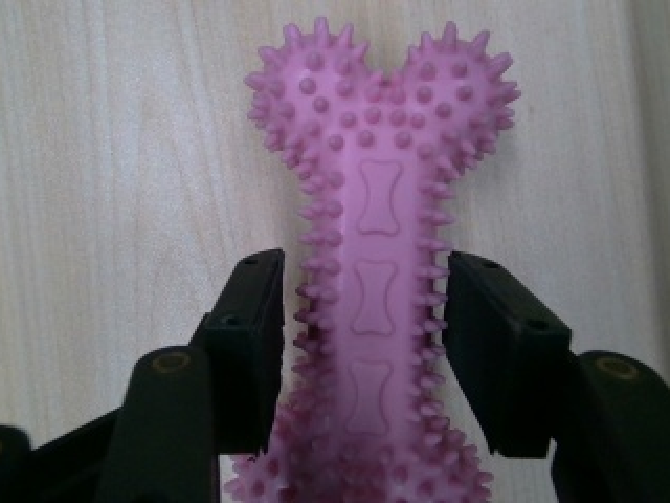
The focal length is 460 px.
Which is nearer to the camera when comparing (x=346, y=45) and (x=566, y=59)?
(x=346, y=45)

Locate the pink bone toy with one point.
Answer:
(382,260)

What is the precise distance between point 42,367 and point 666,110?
18.1 centimetres

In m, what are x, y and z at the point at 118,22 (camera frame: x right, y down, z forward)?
(-0.059, -0.063, 0.122)

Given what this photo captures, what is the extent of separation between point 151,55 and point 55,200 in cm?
4.8

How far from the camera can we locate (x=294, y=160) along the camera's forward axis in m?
0.08

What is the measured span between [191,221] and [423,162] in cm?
7.0

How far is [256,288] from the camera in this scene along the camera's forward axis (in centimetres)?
8.1

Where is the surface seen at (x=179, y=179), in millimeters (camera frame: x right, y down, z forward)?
(-42, -20, 122)

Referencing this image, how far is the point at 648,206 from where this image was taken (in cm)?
12.0

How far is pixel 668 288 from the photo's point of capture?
12.0cm

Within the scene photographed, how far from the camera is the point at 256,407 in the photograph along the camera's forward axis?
0.07 m

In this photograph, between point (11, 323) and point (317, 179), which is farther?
point (11, 323)

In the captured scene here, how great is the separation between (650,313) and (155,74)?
146mm

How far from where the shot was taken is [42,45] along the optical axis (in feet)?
0.40

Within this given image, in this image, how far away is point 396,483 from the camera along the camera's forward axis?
7.8cm

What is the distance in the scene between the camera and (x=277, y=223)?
0.12m
